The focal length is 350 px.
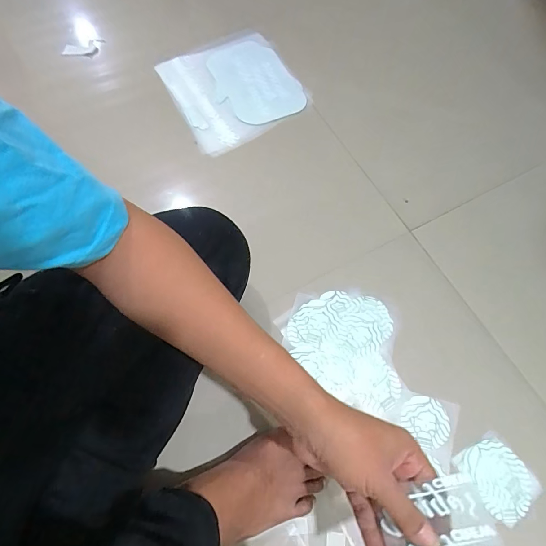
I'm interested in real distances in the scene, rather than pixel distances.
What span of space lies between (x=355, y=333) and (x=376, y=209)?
0.222 metres

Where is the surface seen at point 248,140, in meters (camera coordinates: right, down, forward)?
(-0.047, -0.259, 0.675)

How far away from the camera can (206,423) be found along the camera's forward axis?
0.479m

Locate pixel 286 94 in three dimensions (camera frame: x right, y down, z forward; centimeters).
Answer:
(2.8, -36.6, 70.9)

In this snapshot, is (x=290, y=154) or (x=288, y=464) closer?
(x=288, y=464)

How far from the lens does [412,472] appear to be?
0.307 m

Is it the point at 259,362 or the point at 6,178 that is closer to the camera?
the point at 6,178

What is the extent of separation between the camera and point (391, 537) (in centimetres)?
29.8

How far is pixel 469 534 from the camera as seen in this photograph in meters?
0.280

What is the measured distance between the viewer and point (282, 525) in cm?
43.4

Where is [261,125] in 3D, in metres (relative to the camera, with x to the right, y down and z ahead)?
(-0.023, -0.292, 0.684)

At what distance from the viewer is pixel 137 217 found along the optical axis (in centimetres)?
33.8

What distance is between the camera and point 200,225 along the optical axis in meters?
0.459

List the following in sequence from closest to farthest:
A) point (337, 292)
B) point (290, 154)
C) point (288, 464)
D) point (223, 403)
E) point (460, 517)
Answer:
1. point (460, 517)
2. point (288, 464)
3. point (223, 403)
4. point (337, 292)
5. point (290, 154)

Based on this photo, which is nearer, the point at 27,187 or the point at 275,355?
the point at 27,187

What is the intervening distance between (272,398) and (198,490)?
16.5 cm

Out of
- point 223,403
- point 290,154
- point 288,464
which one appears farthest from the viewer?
point 290,154

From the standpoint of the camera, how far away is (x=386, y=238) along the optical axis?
588 mm

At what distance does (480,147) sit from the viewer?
0.826 m

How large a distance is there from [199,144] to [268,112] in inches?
5.99

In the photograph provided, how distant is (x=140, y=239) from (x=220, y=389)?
26.4 centimetres

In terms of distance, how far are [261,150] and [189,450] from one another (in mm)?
529

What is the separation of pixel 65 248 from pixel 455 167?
92.1 cm
